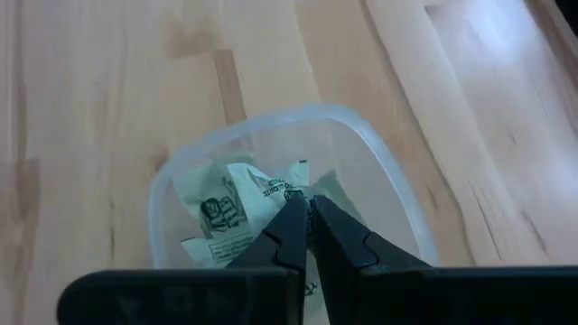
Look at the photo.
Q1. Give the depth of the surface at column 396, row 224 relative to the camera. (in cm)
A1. 15.1cm

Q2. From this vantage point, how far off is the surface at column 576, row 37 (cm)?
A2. 19.5cm

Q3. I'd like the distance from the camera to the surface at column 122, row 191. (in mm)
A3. 146mm

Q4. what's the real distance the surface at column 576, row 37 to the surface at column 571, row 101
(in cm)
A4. 5.1cm

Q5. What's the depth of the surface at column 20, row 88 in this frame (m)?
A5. 0.159m

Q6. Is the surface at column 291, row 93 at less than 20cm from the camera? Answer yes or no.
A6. yes

